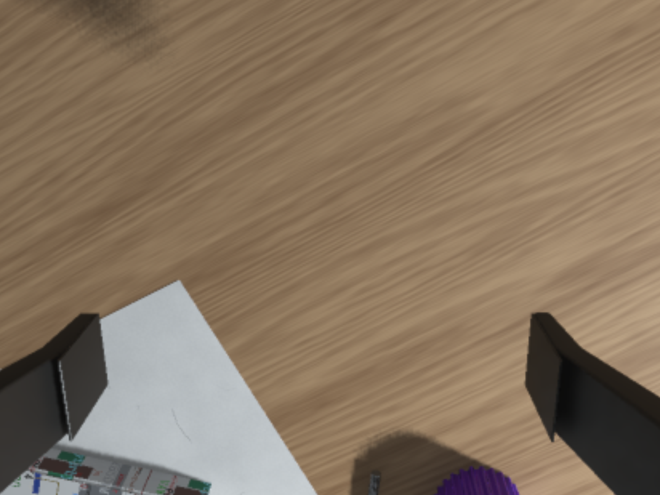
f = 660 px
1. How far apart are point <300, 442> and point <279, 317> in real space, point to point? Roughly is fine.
Roughly 5 cm
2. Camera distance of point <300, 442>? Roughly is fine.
Roughly 26 cm
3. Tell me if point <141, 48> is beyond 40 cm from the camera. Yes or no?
No
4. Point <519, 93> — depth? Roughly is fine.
Roughly 21 cm
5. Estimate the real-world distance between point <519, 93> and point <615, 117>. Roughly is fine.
Roughly 3 cm
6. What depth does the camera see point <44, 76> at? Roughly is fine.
Roughly 21 cm
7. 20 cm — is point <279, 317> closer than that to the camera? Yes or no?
No
